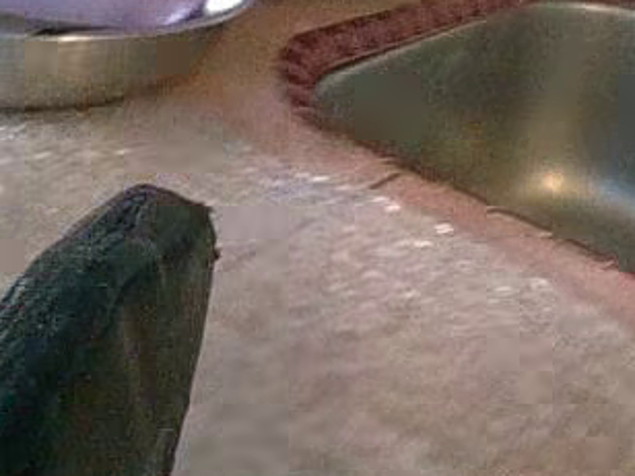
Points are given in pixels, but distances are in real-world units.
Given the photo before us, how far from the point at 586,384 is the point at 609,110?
1.228 feet

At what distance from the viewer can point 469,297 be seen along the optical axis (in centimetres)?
19.9

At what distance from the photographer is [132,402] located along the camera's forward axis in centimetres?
7.9

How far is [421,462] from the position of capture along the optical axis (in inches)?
6.12

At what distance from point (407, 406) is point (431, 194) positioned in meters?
0.090

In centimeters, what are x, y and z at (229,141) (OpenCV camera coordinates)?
(-2.6, -3.0, 25.8)

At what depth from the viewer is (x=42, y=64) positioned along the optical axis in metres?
0.243

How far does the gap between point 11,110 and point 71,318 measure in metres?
0.206

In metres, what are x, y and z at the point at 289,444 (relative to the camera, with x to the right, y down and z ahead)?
(-0.005, 0.037, 0.157)

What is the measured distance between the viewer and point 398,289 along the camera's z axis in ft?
0.657

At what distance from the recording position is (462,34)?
430 mm

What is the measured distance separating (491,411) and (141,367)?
0.104m

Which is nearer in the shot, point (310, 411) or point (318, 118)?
point (310, 411)

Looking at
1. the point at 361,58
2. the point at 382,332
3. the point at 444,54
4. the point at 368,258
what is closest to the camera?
the point at 382,332

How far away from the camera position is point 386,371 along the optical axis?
0.574 feet

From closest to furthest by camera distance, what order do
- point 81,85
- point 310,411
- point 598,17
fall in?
point 310,411 < point 81,85 < point 598,17

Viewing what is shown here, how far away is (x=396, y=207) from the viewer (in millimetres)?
233

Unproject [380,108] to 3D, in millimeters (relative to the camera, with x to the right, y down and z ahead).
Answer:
(30, -62, 390)

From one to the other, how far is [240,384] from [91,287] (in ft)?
0.322

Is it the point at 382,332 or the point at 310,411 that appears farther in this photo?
the point at 382,332

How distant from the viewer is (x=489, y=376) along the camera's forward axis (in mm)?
177
